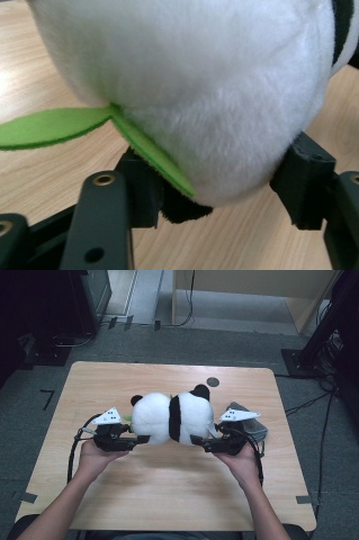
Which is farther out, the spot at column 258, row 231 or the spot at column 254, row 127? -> The spot at column 258, row 231.
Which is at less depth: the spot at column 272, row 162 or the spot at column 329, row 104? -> The spot at column 272, row 162.
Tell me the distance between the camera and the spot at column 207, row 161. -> 74 millimeters.
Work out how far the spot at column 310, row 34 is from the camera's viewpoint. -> 81 millimeters.
